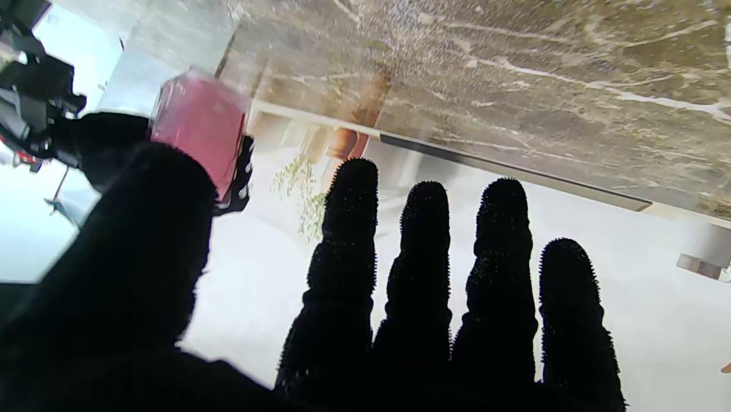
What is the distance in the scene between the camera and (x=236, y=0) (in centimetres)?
34.0

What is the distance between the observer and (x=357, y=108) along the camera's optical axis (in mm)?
536

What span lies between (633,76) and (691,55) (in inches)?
1.41

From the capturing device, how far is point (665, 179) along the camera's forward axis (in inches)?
13.08

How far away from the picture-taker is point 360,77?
40.8cm

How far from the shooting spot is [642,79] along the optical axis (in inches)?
8.14

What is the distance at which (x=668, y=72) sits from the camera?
0.630 feet

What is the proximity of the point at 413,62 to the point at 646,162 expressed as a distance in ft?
0.779

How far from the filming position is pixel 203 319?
0.892 meters

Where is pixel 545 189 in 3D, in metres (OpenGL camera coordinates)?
(0.295, 0.027, -0.562)

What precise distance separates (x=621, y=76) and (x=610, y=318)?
40.9cm

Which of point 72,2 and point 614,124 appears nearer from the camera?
point 614,124

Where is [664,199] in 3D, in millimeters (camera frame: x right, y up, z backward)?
(343, 7, -384)

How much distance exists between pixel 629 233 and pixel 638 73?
0.383 m

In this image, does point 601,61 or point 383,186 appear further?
point 383,186

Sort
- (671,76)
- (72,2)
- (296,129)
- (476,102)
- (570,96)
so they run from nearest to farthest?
(671,76) < (570,96) < (476,102) < (72,2) < (296,129)

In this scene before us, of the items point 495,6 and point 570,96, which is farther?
point 570,96

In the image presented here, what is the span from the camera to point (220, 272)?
89.9 centimetres

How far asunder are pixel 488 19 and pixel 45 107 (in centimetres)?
30.4

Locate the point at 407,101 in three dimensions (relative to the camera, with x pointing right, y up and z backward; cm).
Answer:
(5.0, 12.4, -41.9)

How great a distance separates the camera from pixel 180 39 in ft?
1.828

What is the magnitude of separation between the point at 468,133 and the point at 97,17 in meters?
0.665

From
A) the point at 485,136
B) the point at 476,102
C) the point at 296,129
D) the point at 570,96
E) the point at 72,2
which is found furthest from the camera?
the point at 296,129
